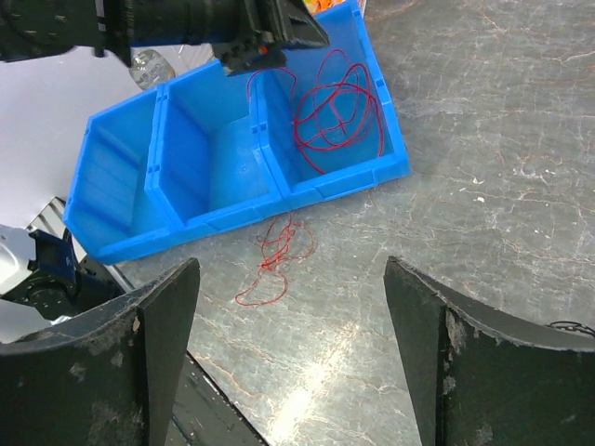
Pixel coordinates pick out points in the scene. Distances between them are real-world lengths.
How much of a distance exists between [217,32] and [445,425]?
344 millimetres

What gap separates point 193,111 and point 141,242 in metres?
0.230

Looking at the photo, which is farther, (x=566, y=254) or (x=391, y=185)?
(x=391, y=185)

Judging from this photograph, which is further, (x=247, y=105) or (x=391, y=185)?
(x=247, y=105)

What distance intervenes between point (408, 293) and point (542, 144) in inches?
15.47

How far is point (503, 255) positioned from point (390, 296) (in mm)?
290

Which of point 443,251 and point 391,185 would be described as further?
point 391,185

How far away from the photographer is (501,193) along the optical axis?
0.401 metres

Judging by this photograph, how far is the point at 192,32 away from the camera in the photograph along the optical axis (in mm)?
311

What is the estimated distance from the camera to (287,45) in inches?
13.48

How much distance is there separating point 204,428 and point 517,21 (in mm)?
661

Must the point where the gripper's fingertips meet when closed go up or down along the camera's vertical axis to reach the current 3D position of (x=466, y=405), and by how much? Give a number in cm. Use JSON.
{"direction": "down", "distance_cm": 2.3}

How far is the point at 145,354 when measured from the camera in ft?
0.316

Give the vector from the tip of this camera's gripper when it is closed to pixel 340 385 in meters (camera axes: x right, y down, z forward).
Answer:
(0.049, 0.149, 0.226)

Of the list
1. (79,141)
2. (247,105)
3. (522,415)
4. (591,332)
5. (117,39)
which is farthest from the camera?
(79,141)

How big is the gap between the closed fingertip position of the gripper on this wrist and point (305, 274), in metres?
0.300

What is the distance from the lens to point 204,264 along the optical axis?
0.511 metres

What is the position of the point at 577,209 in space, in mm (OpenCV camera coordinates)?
(287, -14, 366)

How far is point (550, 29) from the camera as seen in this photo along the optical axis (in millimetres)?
473

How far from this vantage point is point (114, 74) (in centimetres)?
70.1

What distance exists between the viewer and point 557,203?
1.230 feet

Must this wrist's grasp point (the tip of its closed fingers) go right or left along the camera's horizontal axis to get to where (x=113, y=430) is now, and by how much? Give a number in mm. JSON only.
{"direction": "left", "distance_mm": 38}

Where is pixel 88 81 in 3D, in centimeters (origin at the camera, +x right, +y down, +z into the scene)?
(-38.8, -26.7, 67.4)

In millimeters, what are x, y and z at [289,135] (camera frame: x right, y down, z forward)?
(-9, -125, 514)

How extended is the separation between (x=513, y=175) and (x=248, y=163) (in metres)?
0.356

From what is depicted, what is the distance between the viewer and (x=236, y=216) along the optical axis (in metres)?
0.465

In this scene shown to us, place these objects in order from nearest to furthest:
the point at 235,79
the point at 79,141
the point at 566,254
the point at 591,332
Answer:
the point at 591,332
the point at 566,254
the point at 235,79
the point at 79,141
